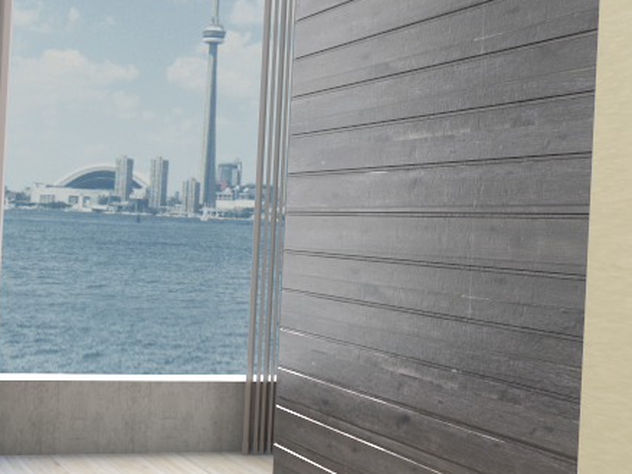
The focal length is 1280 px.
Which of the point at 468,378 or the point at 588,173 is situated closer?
the point at 588,173

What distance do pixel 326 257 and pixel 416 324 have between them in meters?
0.65

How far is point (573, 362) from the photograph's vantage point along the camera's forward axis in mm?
2642

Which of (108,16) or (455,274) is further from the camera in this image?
(108,16)

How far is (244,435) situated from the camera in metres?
4.67

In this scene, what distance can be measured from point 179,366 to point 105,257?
140 inches

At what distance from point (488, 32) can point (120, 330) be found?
105 ft

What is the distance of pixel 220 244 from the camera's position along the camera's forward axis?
34.0 meters

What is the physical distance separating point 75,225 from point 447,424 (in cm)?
3216

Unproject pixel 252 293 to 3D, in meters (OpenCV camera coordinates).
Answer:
(-0.23, 0.20, 4.67)

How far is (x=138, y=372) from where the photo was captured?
34292mm

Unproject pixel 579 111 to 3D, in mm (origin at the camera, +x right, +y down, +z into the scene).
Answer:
(547, -260, 2661)

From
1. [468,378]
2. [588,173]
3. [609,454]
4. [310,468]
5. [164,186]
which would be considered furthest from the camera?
[164,186]

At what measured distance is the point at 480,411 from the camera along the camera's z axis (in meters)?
2.99

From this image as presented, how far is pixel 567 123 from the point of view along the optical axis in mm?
2700

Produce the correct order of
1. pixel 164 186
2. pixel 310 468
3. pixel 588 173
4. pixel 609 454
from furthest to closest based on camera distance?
pixel 164 186, pixel 310 468, pixel 588 173, pixel 609 454

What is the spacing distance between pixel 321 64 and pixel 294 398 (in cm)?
106

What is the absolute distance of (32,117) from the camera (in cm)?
3474

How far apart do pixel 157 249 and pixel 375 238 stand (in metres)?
31.0

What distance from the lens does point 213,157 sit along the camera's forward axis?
3404 centimetres

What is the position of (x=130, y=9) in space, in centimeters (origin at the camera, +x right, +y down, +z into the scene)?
(-502, -615, 3437)

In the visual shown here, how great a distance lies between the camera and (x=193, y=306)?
112 ft

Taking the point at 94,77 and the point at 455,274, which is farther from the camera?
the point at 94,77
